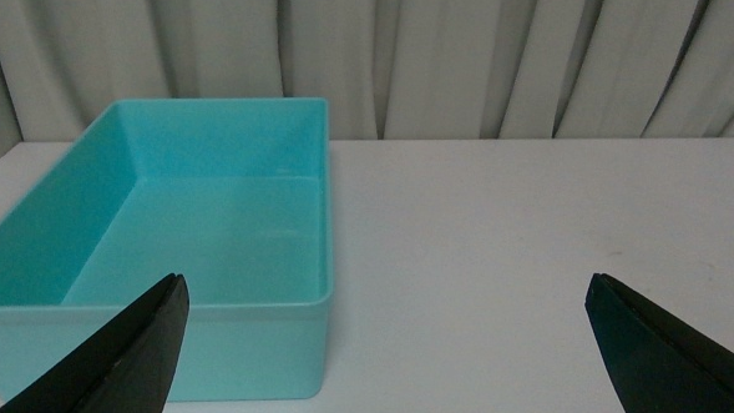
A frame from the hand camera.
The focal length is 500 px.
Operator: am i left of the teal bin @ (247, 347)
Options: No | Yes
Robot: No
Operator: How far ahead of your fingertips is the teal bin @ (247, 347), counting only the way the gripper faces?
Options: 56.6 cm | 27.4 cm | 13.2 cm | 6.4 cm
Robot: 13.2 cm
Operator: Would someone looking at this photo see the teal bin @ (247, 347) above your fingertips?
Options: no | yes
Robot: no
